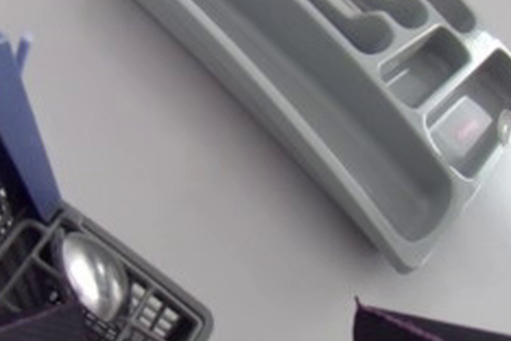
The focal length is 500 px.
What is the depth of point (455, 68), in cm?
40.9
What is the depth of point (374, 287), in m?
0.313
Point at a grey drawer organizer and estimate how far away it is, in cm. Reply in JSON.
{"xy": [330, 29], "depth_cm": 34.4}
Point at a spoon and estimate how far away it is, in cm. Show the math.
Position in the image: (92, 269)
Edge pixels: (62, 242), (123, 304)
Apparent size = √((123 - 62)² + (304 - 242)²) = 87 px
True size ≈ 2.8 cm
Distance from the camera = focal length × true size / apparent size = 500 × 2.8 / 87 = 16.1 cm
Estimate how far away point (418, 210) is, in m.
0.345
